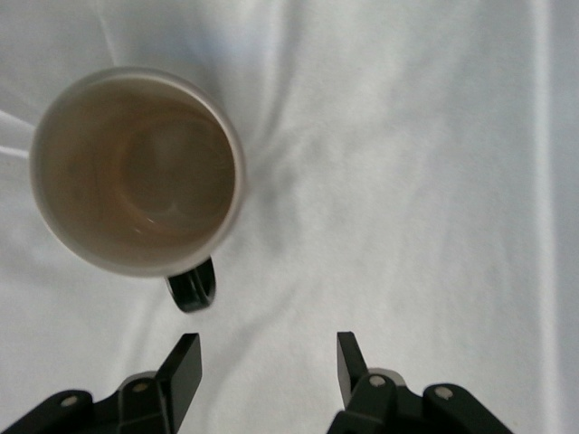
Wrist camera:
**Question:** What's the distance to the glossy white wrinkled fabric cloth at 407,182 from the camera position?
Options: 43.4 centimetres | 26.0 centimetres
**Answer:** 26.0 centimetres

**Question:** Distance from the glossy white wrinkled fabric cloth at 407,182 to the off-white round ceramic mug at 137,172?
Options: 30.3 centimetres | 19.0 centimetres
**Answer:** 19.0 centimetres

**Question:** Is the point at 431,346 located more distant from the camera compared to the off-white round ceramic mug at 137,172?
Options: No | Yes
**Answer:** Yes

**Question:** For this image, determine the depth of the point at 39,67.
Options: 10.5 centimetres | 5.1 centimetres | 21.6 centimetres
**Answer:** 21.6 centimetres

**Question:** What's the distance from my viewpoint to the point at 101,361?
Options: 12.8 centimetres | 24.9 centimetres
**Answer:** 24.9 centimetres

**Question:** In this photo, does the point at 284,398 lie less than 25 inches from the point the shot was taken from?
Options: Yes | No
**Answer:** Yes

